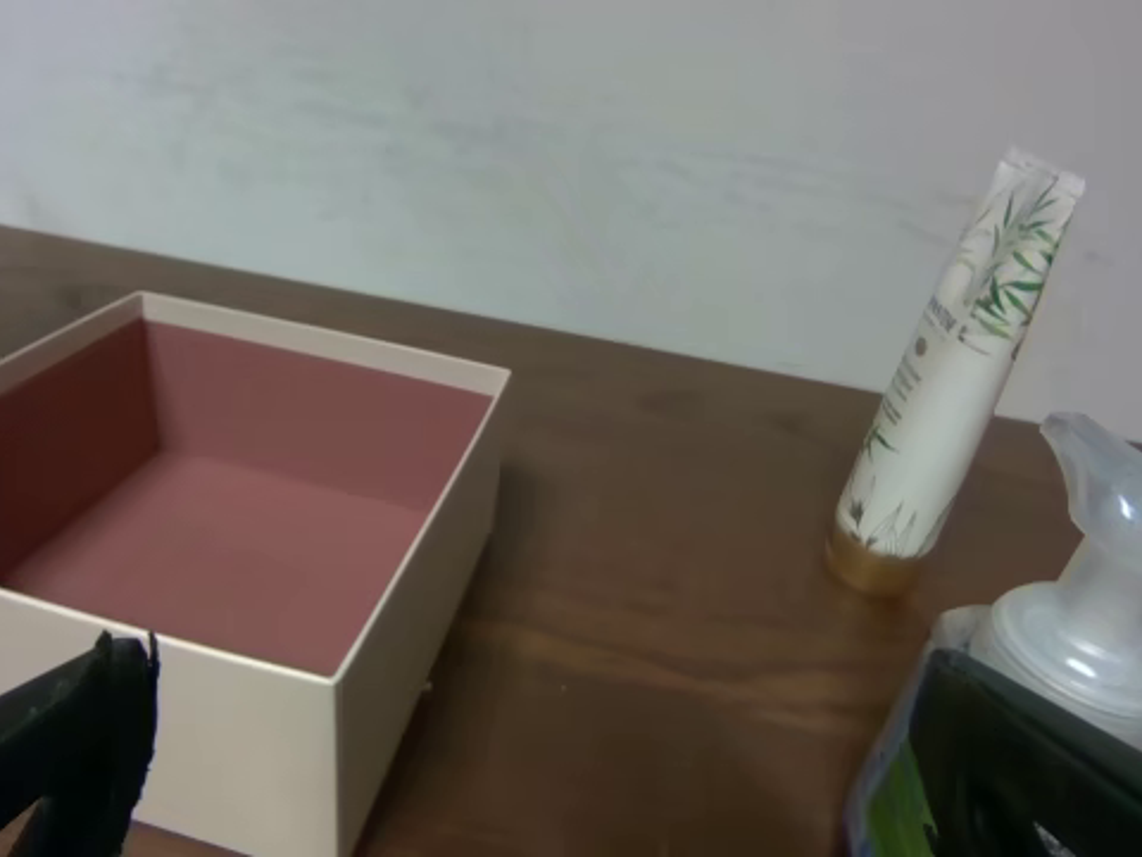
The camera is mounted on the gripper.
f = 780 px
the tube distance from lens ... 33.5 centimeters
the tube major axis length ... 20.4 centimeters
